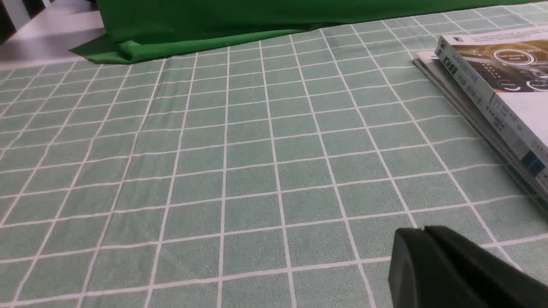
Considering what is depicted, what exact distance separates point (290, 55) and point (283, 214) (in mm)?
316

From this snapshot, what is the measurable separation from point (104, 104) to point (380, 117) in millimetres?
353

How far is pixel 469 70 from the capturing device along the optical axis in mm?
403

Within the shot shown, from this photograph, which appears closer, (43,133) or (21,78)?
(43,133)

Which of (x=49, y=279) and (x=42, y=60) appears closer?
(x=49, y=279)

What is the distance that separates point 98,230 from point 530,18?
619 millimetres

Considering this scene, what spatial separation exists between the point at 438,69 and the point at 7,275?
0.480 meters

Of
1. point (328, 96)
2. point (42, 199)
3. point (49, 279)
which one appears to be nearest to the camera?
point (49, 279)

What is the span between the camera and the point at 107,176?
0.388 meters

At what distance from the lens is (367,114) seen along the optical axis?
42.2 cm

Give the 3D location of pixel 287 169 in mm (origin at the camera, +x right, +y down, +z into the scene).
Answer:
(11, 10, 364)

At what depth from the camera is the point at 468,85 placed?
40.4cm

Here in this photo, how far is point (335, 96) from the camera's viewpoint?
46.1 cm

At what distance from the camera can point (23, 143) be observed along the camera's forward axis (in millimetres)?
455

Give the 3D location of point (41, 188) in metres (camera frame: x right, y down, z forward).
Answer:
(-0.231, 0.030, 0.383)

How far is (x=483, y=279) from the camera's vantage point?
3.09 inches

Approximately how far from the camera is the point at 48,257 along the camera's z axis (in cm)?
31.1

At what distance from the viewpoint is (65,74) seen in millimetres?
606

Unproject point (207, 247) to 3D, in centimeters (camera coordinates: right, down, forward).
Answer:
(-5.3, 6.9, 30.1)

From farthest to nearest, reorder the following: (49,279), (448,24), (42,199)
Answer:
(448,24) > (42,199) > (49,279)

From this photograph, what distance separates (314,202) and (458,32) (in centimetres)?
38.7

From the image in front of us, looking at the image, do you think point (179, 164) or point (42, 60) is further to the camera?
point (42, 60)

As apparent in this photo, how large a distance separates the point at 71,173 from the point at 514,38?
50.4 cm
